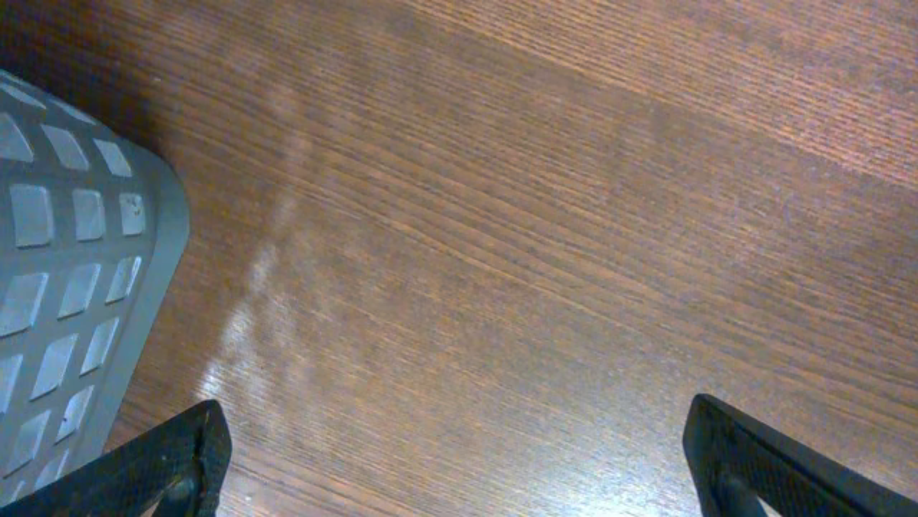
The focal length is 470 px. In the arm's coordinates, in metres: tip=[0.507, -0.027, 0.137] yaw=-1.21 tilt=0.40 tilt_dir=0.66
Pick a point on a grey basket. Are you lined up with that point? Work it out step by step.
Grey basket: pixel (93, 207)
Where the gripper would land: (491, 305)
Gap right in the image ≈ -0.150 m
Gap up in the image ≈ 0.045 m
Image right, in the arm's axes = (cos(yaw), sin(yaw)) = (cos(-1.21), sin(-1.21)) = (0.353, -0.936)
Image up, in the arm's axes = (-sin(yaw), cos(yaw)) = (0.936, 0.353)
Move = gap right * image right + gap up * image up = -0.150 * (0.353, -0.936) + 0.045 * (0.936, 0.353) = (-0.011, 0.156) m
Goal = tip + move = (0.507, -0.027) + (-0.011, 0.156) = (0.496, 0.129) m
Distance to move = sqrt((-0.011)^2 + 0.156^2) = 0.156 m
Lined up (within 0.02 m)? 0.156 >= 0.02, so no
